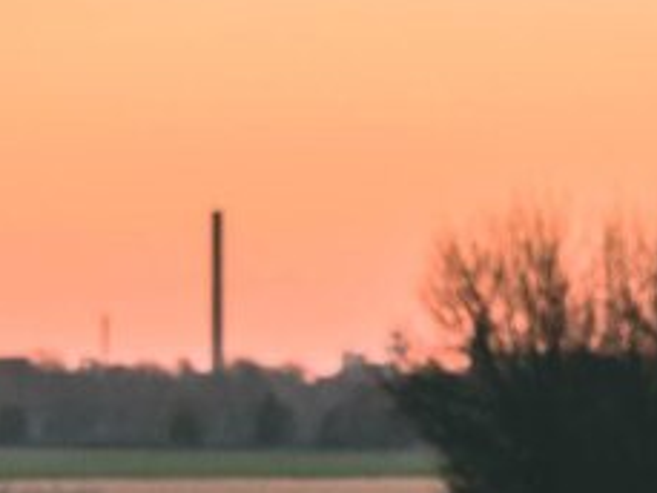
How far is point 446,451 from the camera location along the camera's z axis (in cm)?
4323

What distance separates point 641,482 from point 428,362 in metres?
3.74

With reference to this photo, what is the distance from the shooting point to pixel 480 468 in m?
42.7

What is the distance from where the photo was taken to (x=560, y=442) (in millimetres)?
41135

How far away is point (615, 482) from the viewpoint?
133ft

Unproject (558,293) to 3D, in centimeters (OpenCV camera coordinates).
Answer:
(301, 62, 4151)

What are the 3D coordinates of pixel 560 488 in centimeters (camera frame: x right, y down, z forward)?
(303, 317, 4131)

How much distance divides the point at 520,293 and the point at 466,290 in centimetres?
82

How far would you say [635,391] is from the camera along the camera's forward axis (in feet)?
133

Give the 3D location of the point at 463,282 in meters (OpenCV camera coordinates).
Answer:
(1.80, 0.48, 42.34)

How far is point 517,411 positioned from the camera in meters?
41.6

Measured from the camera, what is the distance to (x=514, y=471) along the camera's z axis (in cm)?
4207

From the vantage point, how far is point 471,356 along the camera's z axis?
4210 centimetres

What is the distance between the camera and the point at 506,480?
139 ft
